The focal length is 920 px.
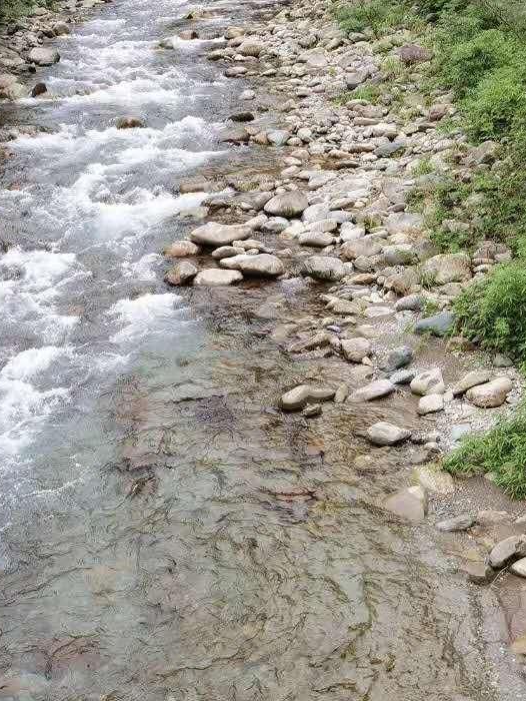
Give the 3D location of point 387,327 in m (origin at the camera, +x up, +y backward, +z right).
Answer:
(0.21, -8.43, 1.10)

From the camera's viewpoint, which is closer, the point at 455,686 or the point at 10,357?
the point at 455,686

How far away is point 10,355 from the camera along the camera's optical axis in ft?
27.6

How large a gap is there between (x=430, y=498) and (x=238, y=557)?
1386 mm

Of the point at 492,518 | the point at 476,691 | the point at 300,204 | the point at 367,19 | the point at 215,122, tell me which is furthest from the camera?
the point at 367,19

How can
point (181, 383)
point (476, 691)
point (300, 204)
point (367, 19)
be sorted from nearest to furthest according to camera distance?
1. point (476, 691)
2. point (181, 383)
3. point (300, 204)
4. point (367, 19)

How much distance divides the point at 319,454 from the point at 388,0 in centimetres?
1398

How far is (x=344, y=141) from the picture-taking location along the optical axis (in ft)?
42.8

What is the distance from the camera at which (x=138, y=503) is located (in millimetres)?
6461

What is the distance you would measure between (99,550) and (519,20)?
9113 millimetres

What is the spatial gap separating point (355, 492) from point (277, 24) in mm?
17589

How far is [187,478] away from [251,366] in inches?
65.6

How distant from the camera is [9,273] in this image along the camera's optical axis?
9.97 m

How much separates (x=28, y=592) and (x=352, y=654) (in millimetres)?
2033

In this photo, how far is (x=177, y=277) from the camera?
964 centimetres

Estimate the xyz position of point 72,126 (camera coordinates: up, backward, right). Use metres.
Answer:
(3.68, -14.82, -3.13)

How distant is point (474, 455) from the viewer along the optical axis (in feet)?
21.4

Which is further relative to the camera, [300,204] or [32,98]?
[32,98]

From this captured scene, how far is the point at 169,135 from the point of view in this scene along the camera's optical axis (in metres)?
14.3

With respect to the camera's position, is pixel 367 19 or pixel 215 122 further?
pixel 367 19

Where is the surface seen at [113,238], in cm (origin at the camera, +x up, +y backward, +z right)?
(134, -1080, -178)

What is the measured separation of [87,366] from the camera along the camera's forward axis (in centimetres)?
819

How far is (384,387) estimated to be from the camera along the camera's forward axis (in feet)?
24.6
